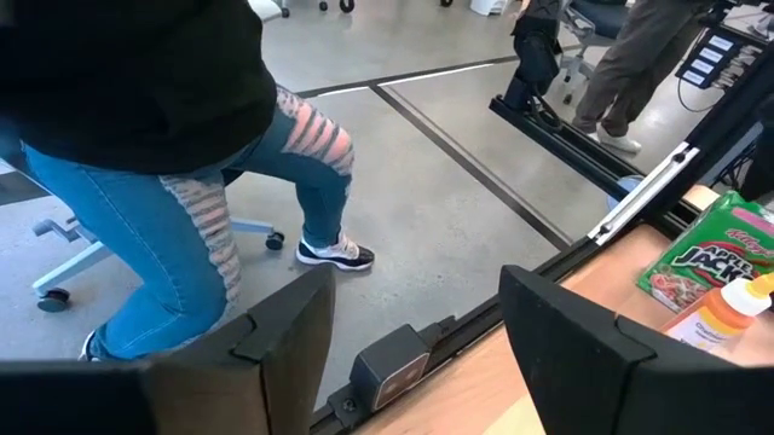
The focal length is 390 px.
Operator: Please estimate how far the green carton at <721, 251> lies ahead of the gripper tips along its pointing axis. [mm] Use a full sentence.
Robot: To be level with the green carton at <721, 251>, the gripper must still advance 226 millimeters.
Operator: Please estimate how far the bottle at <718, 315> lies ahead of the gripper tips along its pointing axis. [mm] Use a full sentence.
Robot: To be level with the bottle at <718, 315>, the gripper must still advance 175 millimeters.
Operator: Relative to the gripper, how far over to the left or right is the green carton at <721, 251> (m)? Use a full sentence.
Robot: To line the gripper up with the green carton at <721, 251>, it needs to move 0.295 meters to the right.
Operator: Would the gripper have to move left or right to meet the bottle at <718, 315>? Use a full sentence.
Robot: Compared with the jaws, the bottle at <718, 315> is off to the right.
